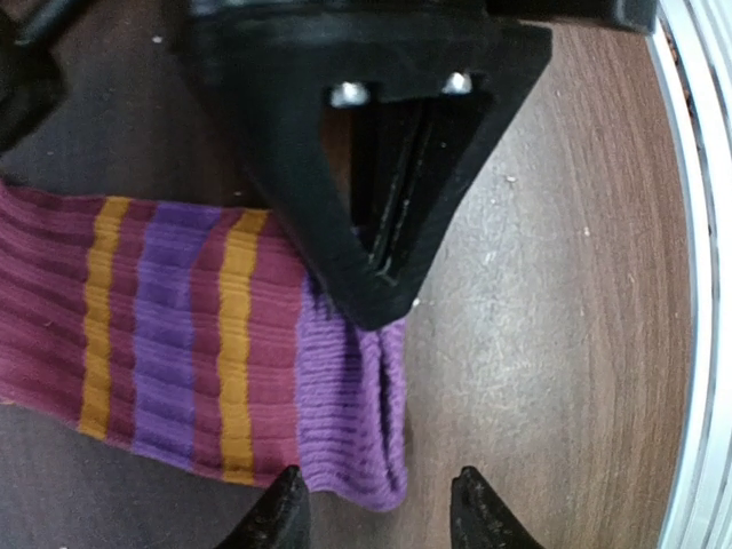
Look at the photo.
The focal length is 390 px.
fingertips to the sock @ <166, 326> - 8 centimetres
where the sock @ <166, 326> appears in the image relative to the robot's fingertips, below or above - above
